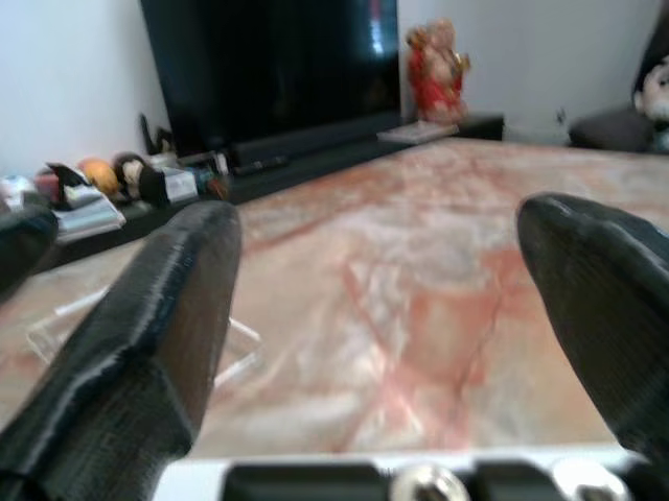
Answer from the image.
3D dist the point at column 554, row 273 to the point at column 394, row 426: 161 millimetres
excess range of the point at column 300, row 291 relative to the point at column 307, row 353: 74 millimetres
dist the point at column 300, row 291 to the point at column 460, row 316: 131 millimetres
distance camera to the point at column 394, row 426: 220 millimetres
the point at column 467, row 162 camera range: 675 millimetres
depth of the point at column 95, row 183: 1242 millimetres
